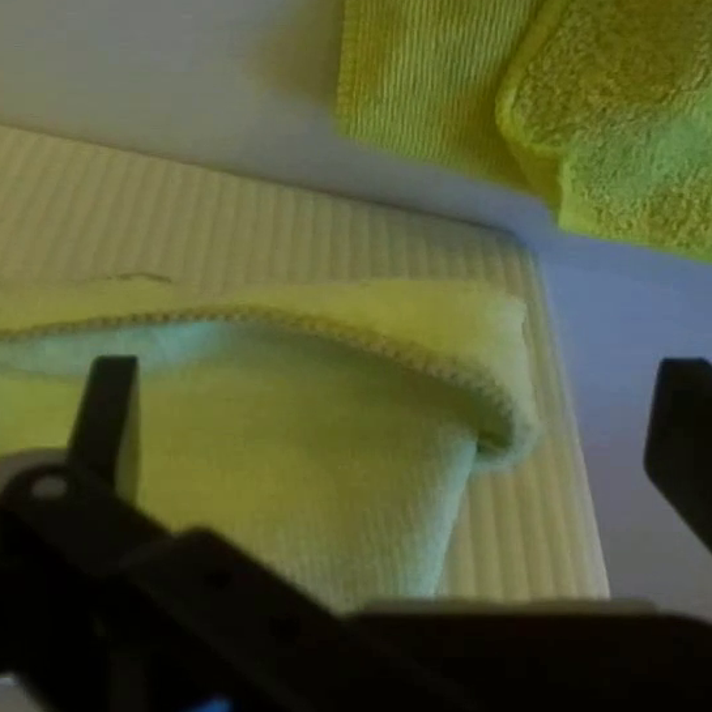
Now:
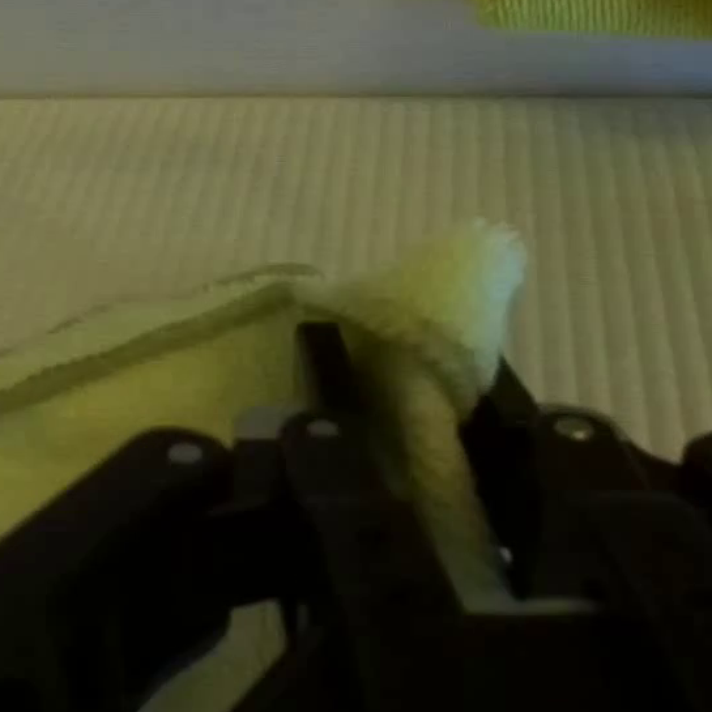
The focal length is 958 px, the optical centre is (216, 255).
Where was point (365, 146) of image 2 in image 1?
[223, 209]
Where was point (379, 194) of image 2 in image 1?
[231, 247]
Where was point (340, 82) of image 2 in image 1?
[209, 155]
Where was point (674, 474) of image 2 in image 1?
on the gripper
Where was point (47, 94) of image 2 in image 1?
out of view
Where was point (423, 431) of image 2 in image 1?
moved
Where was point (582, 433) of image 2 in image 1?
on the gripper
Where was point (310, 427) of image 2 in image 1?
on the gripper
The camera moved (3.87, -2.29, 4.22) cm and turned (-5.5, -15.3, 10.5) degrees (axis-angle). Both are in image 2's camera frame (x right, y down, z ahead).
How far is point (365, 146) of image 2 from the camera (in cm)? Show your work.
Match in image 1: (223, 209)
Lens distortion: small
Corrected for the turn = (223, 209) rotated by (5.5, 15.3, -10.5) degrees = (468, 88)
Shift in x = 468 - 365 = 103 px
Pixels from centre = 468 - 216 = 252 px
Depth = (focal length · move right - pixels from centre · move ahead) / shift = (958 · 3.87 - 252 · 4.22) / 103 = (3707.46 - 1063.44) / 103 = 2644.02 / 103 = 25.7 cm
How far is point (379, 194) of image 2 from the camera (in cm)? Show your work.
Match in image 1: (231, 247)
Lens distortion: small
Corrected for the turn = (231, 247) rotated by (5.5, 15.3, -10.5) degrees = (483, 125)
Shift in x = 483 - 379 = 104 px
Pixels from centre = 483 - 216 = 267 px
Depth = (focal length · move right - pixels from centre · move ahead) / shift = (958 · 3.87 - 267 · 4.22) / 104 = (3707.46 - 1126.74) / 104 = 2580.72 / 104 = 24.8 cm
